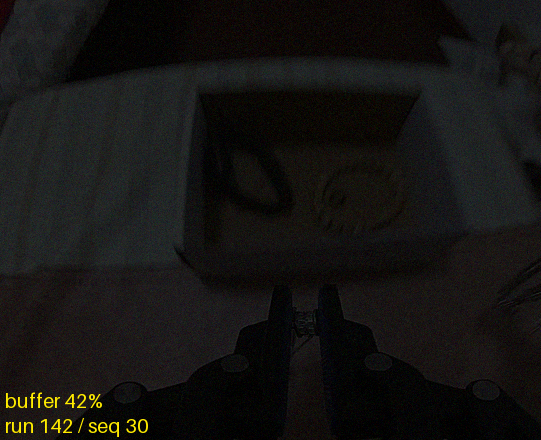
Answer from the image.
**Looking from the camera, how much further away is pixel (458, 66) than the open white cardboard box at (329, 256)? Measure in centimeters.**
Roughly 51.6 cm farther from the camera.

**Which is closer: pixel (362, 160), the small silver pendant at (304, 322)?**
It's the small silver pendant at (304, 322).

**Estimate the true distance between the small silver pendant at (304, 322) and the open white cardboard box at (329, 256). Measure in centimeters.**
Approximately 8.8 cm.

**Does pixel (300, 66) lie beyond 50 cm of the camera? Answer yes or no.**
no

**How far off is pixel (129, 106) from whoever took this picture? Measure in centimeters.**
Pixel (129, 106) sits about 30.8 cm away.

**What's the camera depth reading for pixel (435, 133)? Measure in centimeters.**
Estimated at 22.2 cm.

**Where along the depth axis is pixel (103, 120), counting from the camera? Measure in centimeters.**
It's 30.1 cm away.

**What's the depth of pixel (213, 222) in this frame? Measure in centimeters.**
Approximately 26.1 cm.

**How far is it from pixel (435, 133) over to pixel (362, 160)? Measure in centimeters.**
Best guess: 7.2 cm.

